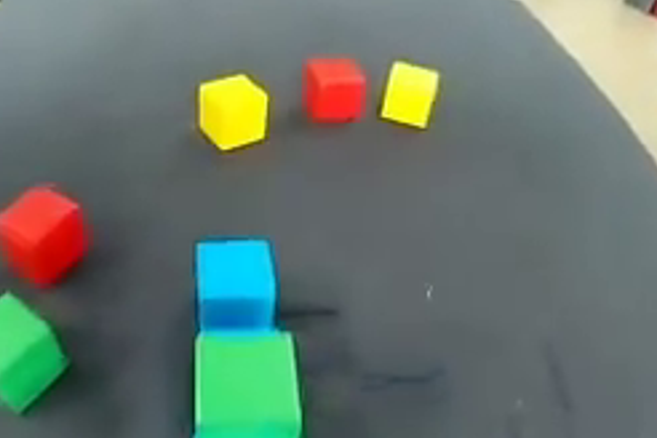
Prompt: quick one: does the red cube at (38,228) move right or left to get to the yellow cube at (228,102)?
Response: Right.

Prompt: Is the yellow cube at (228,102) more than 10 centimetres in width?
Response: No.

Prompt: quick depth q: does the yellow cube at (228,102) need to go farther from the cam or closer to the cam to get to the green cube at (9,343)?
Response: Closer.

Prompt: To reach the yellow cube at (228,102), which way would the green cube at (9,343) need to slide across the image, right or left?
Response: Right.

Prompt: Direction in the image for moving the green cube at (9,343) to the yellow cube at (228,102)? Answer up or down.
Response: Up.

